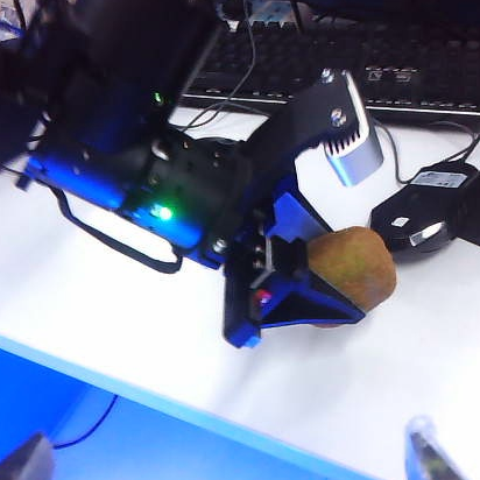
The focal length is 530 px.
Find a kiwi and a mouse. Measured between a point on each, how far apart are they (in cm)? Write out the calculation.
Kiwi: at (360, 265), depth ≈ 32.7 cm
Mouse: at (423, 205), depth ≈ 41.7 cm
Difference across the image ≈ 7.6 cm
Depth difference = 41.7 - 32.7 = 9.0 cm
Straight-line distance = √(difference across the image² + depth difference²) = √(7.6² + 9.0²) = 11.8 cm
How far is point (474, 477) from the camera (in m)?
0.32
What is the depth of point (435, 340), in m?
0.38
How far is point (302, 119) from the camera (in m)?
0.27
